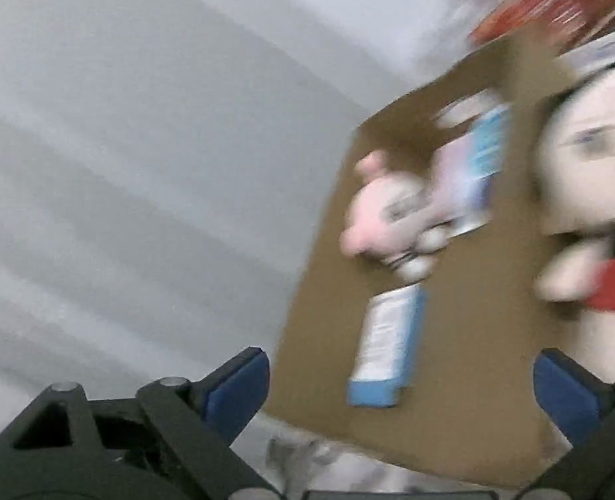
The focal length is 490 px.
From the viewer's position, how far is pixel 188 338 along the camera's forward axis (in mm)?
1318

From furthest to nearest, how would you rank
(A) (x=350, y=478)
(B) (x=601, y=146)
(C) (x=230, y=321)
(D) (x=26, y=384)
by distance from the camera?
(C) (x=230, y=321) → (D) (x=26, y=384) → (A) (x=350, y=478) → (B) (x=601, y=146)

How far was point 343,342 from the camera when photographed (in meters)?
0.568

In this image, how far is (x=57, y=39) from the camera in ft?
4.001

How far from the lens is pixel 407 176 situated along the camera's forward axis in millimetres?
645

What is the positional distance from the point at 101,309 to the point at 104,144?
439 mm

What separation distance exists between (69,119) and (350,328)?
1.067 m

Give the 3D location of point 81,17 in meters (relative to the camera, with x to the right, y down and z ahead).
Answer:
(-0.707, -0.672, 1.260)

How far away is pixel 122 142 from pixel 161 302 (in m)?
0.448

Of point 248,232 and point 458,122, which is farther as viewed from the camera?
point 248,232

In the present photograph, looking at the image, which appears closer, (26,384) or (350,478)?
(350,478)

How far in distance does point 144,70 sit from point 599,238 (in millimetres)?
1374

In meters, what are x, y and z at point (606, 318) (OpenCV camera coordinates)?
(0.184, 0.045, 0.267)

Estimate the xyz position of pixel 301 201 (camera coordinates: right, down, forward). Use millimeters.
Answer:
(-21, -150, 1531)

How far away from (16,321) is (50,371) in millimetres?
153

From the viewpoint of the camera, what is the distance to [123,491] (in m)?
0.058

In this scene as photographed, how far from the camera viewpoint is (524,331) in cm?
31.5

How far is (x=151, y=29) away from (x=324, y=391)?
1.274 metres

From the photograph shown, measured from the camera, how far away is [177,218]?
4.400 ft

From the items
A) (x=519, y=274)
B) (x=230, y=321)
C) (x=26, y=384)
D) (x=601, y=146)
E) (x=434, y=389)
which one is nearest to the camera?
(x=601, y=146)

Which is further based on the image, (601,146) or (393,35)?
(393,35)

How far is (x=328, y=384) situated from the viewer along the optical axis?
1.804 ft

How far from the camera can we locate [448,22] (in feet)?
4.545
